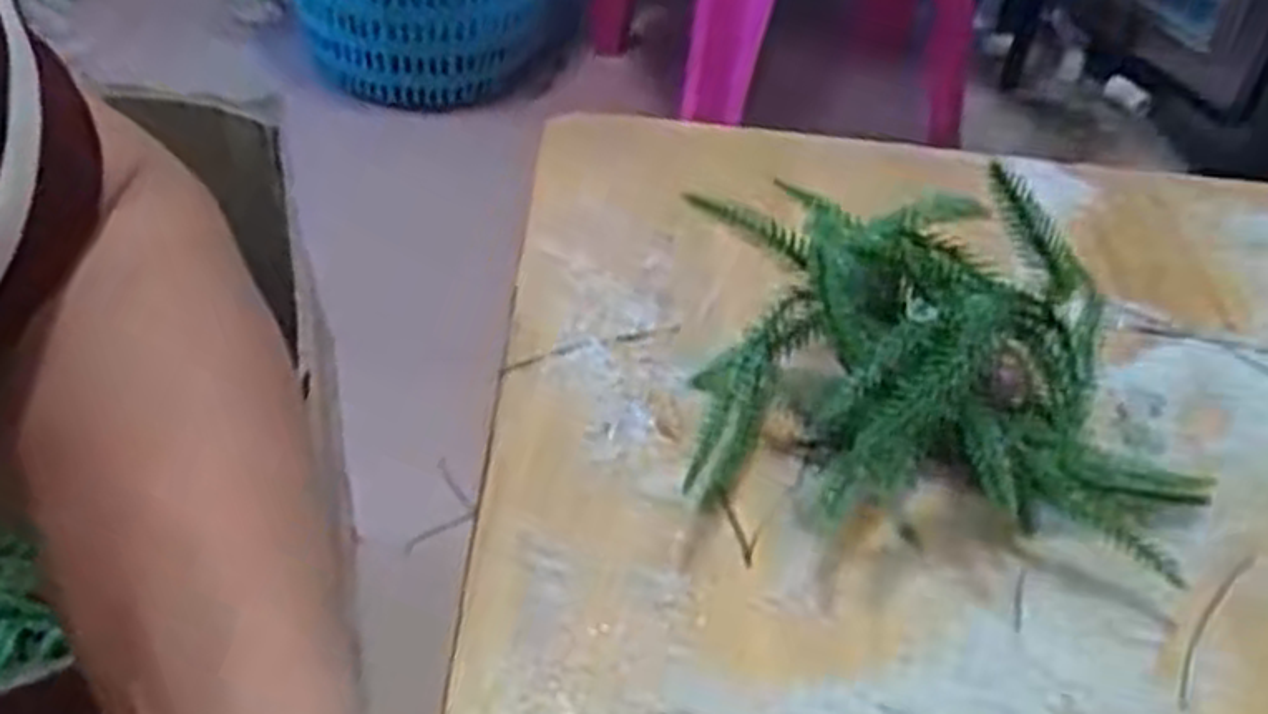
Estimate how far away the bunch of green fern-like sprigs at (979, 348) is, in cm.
36.6
